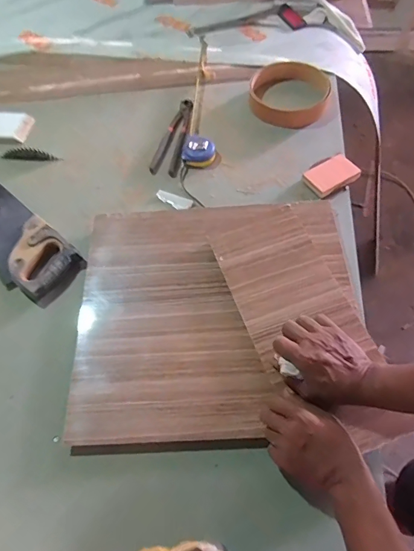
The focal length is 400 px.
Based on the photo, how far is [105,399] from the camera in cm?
59.2

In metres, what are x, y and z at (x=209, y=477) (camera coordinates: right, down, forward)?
(0.004, 0.274, 0.545)

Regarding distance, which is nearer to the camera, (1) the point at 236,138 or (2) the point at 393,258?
(1) the point at 236,138

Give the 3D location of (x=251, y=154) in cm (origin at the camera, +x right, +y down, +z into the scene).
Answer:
(9.5, -26.1, 86.2)

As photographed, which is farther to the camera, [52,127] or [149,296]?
[52,127]

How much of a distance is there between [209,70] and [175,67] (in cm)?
10.4

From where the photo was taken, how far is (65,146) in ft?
2.997

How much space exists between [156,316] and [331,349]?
0.281m

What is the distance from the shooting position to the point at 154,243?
736mm

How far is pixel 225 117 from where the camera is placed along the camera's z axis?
35.98 inches

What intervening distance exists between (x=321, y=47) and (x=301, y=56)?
0.181 ft

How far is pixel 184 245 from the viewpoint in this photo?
72.8 centimetres

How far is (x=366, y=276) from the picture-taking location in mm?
1598

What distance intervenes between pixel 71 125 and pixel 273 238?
58.3 cm

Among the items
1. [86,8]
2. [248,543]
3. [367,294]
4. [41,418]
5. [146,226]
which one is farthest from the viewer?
[367,294]

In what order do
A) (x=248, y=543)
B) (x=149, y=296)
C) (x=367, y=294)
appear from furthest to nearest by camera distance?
(x=367, y=294) > (x=149, y=296) > (x=248, y=543)

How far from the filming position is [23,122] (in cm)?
95.7

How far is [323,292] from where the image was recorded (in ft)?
2.105

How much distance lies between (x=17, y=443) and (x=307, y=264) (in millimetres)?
518

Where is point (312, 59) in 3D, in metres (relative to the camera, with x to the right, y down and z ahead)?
(0.285, -0.584, 1.088)

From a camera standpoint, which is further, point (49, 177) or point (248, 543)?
point (49, 177)

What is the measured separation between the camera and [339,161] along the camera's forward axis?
80.7 centimetres

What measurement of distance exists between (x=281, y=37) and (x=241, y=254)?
72.6 centimetres
